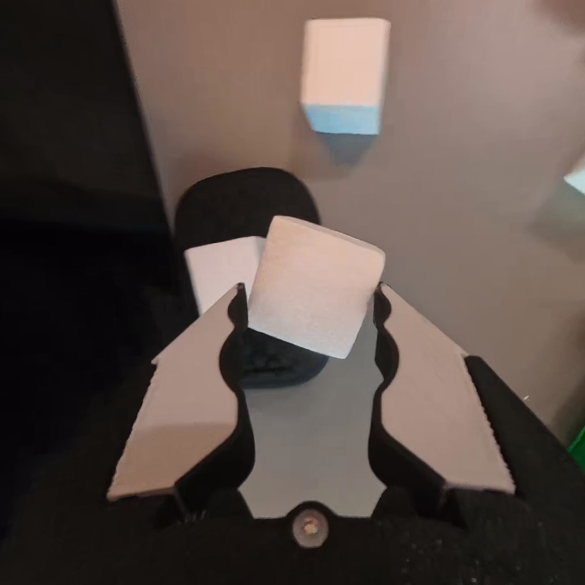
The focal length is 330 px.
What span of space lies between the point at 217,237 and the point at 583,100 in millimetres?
283

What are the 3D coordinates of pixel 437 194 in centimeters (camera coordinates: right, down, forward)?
(11.4, -7.4, 25.2)

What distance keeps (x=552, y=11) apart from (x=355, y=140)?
0.149m

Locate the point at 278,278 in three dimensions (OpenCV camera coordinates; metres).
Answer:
(-0.005, -0.005, 0.136)

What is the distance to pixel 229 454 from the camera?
6.7cm

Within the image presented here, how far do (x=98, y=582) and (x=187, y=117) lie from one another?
316 millimetres

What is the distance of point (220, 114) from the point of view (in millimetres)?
287

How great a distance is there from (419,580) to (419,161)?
0.874 feet

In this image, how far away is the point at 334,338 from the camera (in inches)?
5.41

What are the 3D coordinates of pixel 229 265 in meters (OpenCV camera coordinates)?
(-0.040, -0.016, 0.220)

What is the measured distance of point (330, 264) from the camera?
13.1 centimetres

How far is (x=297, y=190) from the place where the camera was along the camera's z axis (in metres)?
0.264

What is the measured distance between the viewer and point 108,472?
63 millimetres

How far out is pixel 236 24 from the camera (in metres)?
0.277

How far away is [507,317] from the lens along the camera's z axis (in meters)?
0.247

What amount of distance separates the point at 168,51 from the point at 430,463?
0.349 m

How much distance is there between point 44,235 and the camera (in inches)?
9.68
